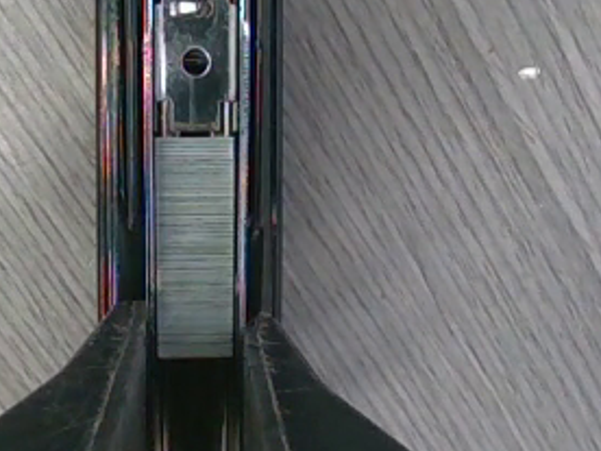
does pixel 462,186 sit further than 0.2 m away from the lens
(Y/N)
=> N
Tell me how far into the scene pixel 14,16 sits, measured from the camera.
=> about 0.144 m
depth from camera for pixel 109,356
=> about 0.114 m
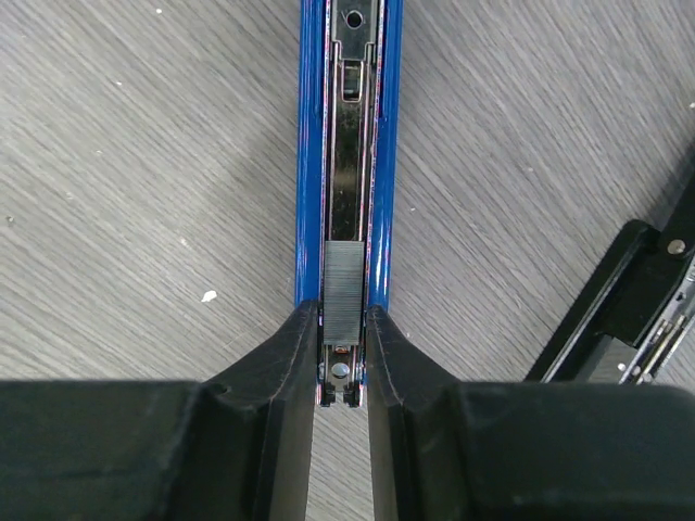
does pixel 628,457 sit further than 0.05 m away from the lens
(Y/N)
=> N
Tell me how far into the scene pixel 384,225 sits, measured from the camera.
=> about 0.140 m
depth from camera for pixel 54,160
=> about 0.139 m
